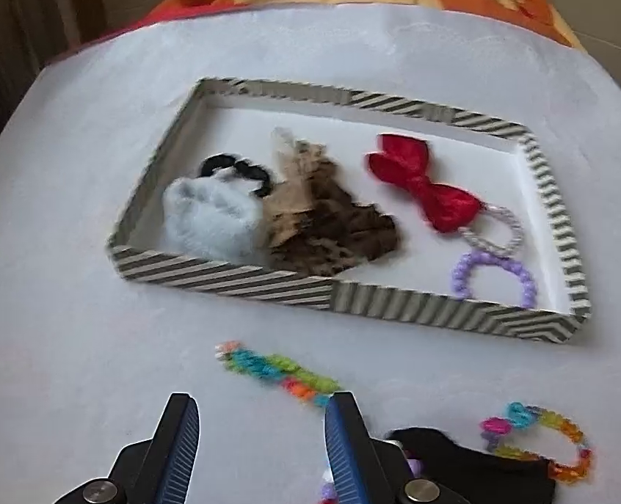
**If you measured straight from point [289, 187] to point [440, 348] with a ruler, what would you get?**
Around 146 millimetres

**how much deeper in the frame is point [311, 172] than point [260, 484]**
Around 123 millimetres

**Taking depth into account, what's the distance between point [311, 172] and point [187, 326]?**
Around 149 millimetres

